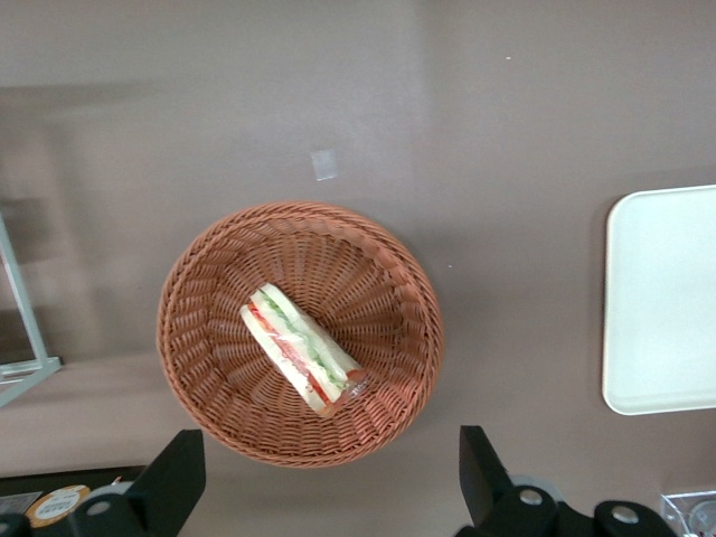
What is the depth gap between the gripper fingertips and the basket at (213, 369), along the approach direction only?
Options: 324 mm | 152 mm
324 mm
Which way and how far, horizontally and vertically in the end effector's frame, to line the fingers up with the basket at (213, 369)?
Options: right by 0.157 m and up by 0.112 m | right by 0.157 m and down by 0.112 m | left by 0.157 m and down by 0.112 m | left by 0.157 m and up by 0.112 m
left by 0.157 m and down by 0.112 m
